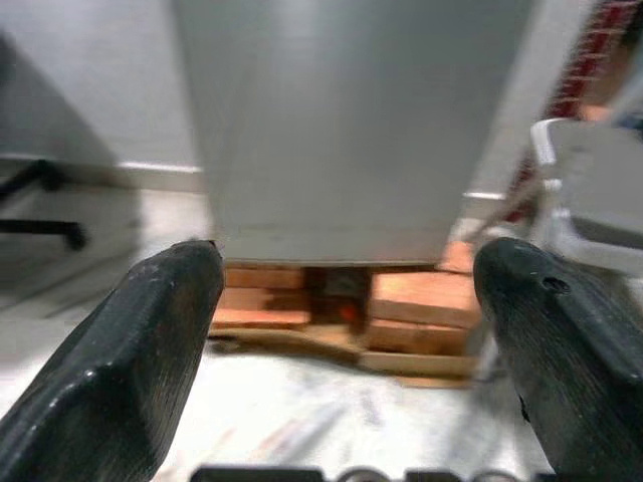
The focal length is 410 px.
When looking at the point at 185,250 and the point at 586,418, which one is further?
the point at 185,250

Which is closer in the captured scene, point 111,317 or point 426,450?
point 111,317

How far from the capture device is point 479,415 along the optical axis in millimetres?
798

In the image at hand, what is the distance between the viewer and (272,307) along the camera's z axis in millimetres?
866

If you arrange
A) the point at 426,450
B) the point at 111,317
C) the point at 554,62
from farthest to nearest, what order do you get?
the point at 554,62 → the point at 426,450 → the point at 111,317

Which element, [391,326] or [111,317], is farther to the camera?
[391,326]

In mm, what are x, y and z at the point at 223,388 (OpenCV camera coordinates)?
(-207, 301, 810)

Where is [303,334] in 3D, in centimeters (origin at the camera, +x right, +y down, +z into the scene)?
(-4.6, 20.3, 85.5)

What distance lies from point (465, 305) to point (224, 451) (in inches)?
20.58

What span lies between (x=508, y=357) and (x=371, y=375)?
80.3cm

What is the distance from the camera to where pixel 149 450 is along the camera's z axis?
0.067m

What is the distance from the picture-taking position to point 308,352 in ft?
2.843

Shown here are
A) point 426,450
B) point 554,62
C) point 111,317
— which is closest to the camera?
point 111,317

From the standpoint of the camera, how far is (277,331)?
2.762ft

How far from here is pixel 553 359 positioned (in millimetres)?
70

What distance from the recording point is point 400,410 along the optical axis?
79.6 cm

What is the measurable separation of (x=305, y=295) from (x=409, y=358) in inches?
10.07

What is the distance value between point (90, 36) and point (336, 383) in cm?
95.8

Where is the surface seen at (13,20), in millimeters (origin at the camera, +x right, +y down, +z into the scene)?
(-706, -495, 898)

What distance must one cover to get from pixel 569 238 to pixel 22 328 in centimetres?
106.1

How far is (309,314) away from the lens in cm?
93.0

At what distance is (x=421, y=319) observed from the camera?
30.60 inches

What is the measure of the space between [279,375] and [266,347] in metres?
0.068
